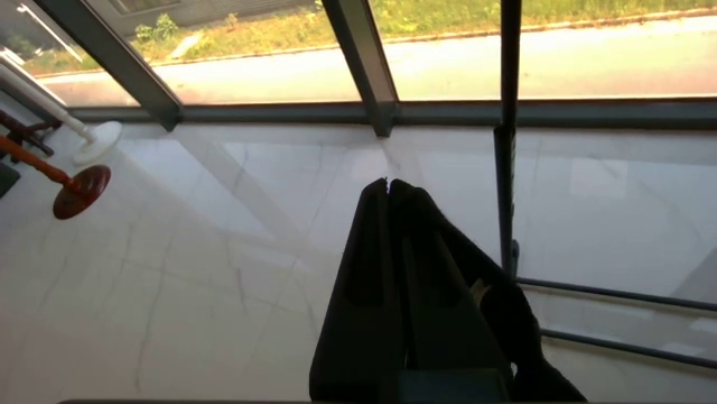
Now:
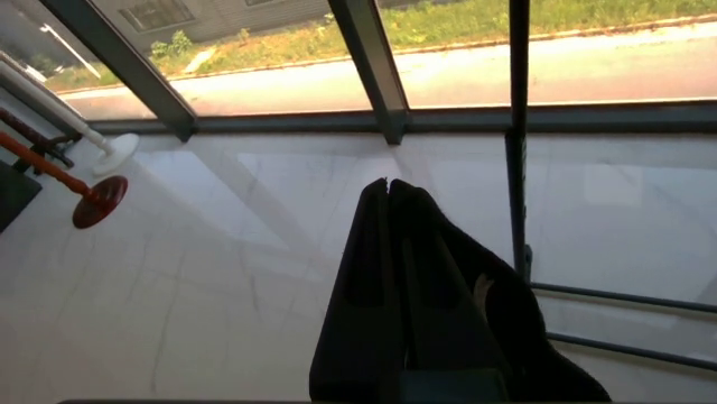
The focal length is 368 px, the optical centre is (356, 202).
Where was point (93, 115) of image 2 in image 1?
[74, 101]
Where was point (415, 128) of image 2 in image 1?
[404, 120]
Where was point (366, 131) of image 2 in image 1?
[355, 123]
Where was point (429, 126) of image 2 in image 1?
[419, 118]
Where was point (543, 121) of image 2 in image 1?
[534, 115]
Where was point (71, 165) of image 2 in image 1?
[50, 153]
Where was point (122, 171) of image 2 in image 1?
[105, 160]
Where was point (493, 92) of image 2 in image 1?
[484, 85]
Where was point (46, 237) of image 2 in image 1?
[26, 227]
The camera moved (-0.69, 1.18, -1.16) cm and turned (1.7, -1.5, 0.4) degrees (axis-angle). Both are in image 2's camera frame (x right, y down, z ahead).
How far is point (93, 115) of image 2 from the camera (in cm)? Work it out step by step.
Match in image 1: (74, 101)
Lens distortion: small
With the camera's turn undone = (74, 101) rotated by (-1.7, 1.5, -0.4) degrees = (90, 116)
Disparity in x = 90 - 93 = -3 px, too small to triangulate
Depth ≈ 205.0 cm
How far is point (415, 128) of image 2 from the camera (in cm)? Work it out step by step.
Match in image 1: (404, 120)
Lens distortion: small
With the camera's turn undone = (404, 120) rotated by (-1.7, 1.5, -0.4) degrees = (413, 131)
Disparity in y = 131 - 128 = 3 px, too small to triangulate
Depth ≈ 125.0 cm
